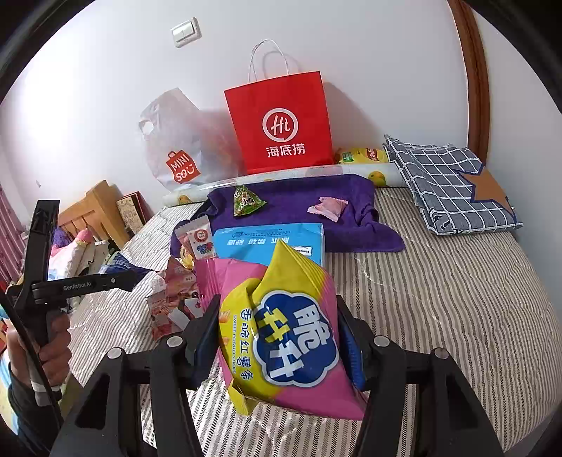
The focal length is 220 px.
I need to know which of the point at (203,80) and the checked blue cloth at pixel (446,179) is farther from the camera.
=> The point at (203,80).
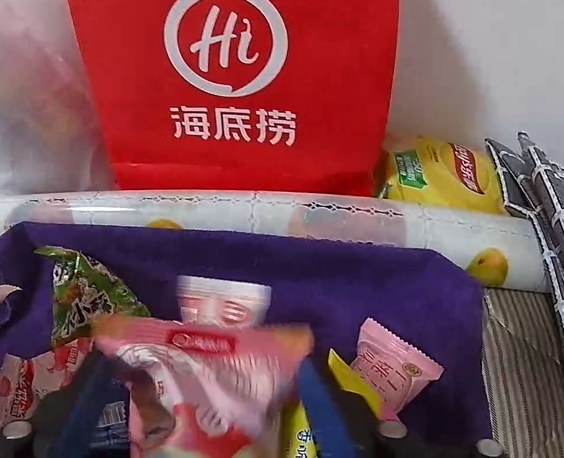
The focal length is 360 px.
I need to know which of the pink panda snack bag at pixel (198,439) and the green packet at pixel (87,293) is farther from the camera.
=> The green packet.
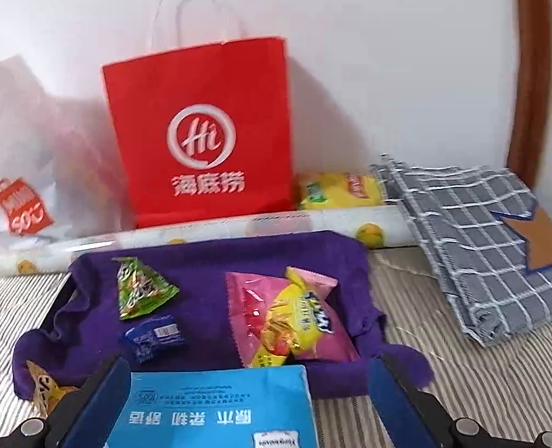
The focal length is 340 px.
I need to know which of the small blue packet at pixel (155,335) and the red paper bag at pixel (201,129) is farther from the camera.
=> The red paper bag.
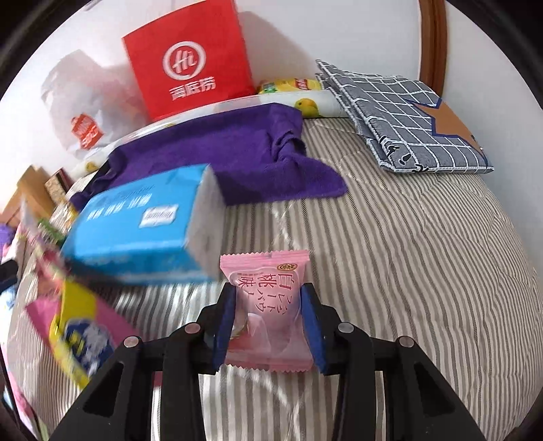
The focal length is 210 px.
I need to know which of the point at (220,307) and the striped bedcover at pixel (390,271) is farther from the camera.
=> The striped bedcover at pixel (390,271).
